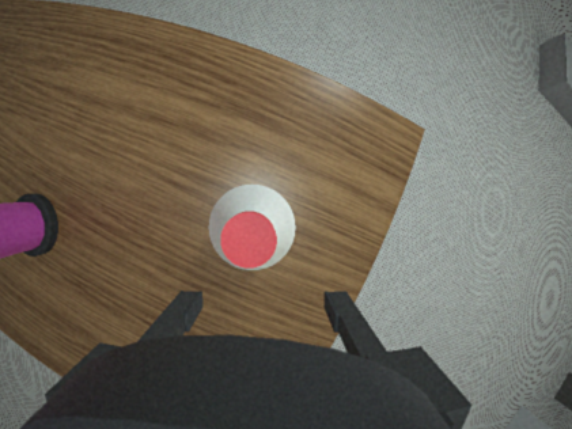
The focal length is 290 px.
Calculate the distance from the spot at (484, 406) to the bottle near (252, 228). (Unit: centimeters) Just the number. 194.9
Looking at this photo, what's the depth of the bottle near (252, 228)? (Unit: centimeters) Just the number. 15.4
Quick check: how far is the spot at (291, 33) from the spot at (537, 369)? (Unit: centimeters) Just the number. 236.0
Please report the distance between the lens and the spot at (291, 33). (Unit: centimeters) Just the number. 97.5
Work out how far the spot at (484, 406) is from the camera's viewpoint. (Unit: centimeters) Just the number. 120.3
